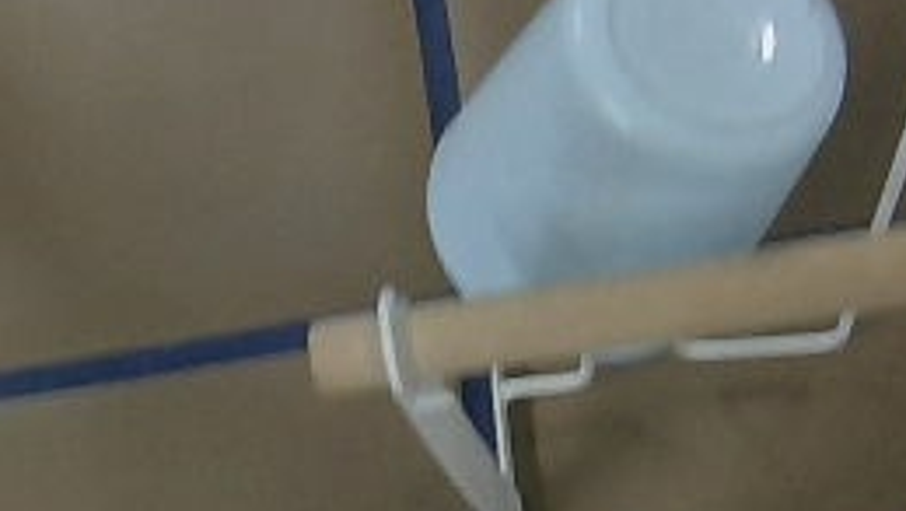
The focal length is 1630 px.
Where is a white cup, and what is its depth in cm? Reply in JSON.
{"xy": [648, 127], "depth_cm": 30.1}
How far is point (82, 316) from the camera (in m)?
0.50
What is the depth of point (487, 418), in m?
0.46
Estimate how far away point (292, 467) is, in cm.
47.0
